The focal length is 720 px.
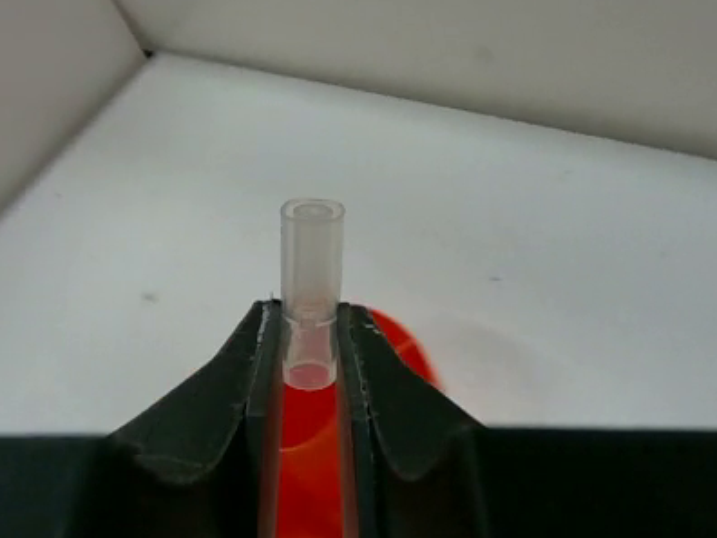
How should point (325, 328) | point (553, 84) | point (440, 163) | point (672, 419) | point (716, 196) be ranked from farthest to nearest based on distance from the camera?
point (440, 163)
point (553, 84)
point (716, 196)
point (672, 419)
point (325, 328)

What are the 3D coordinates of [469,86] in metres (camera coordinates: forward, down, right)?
(0.619, -0.159, 0.097)

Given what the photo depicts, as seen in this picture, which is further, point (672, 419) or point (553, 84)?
point (553, 84)

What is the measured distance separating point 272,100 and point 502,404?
0.426 meters

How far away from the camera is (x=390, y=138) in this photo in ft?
2.155

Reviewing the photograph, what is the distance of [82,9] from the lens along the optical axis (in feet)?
2.659

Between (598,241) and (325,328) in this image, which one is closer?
(325,328)

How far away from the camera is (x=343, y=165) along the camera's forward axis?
0.655 metres

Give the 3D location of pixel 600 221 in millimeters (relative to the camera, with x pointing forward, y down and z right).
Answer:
(534, -35, 177)

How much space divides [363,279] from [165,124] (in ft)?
1.165

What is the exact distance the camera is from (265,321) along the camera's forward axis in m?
0.131

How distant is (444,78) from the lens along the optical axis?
2.070ft

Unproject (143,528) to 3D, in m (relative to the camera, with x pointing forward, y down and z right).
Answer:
(0.044, 0.016, -0.013)

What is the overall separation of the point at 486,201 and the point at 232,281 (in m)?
0.222

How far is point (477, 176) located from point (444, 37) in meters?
0.119

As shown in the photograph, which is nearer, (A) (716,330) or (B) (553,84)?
(A) (716,330)

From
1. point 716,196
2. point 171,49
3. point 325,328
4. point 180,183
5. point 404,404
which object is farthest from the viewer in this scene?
point 171,49

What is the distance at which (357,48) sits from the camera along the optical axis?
661mm

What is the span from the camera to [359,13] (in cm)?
62.2

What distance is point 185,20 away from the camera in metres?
0.795

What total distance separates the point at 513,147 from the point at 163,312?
331mm

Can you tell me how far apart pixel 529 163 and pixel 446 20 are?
134mm

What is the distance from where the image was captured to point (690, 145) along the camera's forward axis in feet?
1.767
